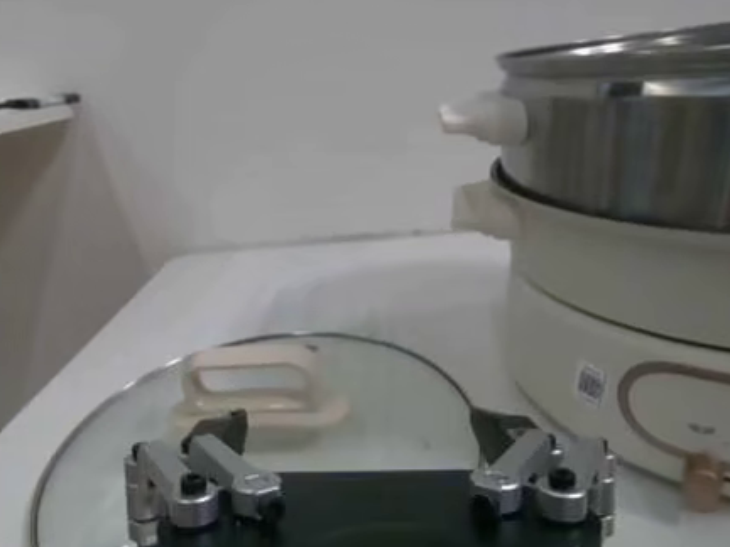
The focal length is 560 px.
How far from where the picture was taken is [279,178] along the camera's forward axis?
2.309ft

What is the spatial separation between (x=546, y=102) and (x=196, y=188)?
20.68 inches

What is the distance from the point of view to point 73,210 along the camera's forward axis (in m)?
0.720

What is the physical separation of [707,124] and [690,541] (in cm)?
19.6

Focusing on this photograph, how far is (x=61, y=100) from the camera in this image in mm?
654

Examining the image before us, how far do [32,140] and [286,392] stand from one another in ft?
1.868

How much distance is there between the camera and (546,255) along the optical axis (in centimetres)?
31.8

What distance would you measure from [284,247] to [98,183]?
25.8 cm

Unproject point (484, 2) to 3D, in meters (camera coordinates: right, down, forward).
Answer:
(0.130, -0.298, 0.625)

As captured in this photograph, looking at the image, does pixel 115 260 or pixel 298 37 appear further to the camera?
pixel 115 260

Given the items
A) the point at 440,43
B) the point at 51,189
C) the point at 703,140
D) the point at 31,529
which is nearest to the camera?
the point at 703,140

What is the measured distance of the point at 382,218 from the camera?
2.360 feet

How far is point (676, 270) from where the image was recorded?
25.5cm

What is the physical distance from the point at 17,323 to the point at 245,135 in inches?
17.51

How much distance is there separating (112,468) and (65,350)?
52.7 cm

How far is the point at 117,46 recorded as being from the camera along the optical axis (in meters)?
0.651

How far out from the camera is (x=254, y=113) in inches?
26.62

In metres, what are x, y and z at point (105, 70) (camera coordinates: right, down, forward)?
(-0.316, -0.248, 0.660)

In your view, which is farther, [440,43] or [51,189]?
[51,189]

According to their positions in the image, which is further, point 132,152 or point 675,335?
point 132,152

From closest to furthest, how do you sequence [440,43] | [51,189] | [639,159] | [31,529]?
1. [639,159]
2. [31,529]
3. [440,43]
4. [51,189]

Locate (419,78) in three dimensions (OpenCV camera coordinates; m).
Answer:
(0.063, -0.227, 0.657)

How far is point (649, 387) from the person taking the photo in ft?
0.925
